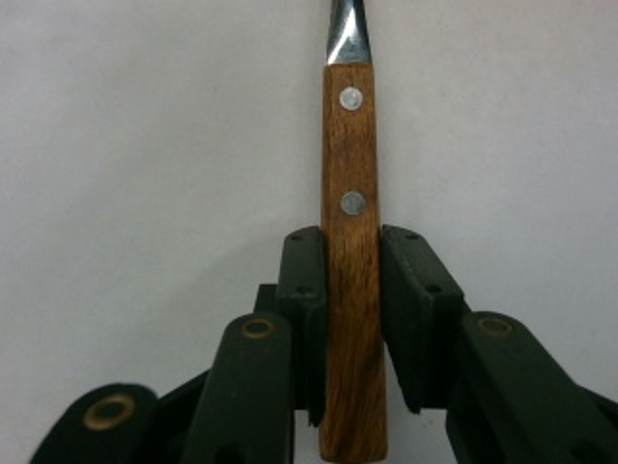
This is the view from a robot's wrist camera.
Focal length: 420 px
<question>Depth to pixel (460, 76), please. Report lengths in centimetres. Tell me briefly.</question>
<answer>Roughly 12.1 centimetres from the viewpoint.</answer>
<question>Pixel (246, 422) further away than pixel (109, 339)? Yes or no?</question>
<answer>no</answer>
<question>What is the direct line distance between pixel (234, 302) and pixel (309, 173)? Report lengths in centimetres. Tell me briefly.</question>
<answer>Approximately 4.1 centimetres.</answer>
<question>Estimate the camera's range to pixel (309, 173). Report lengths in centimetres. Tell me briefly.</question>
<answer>About 11.7 centimetres from the camera.</answer>
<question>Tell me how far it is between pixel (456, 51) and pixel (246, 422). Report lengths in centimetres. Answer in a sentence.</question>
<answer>I'd say 11.7 centimetres.</answer>
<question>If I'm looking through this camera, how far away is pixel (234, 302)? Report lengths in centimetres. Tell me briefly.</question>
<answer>About 11.2 centimetres.</answer>
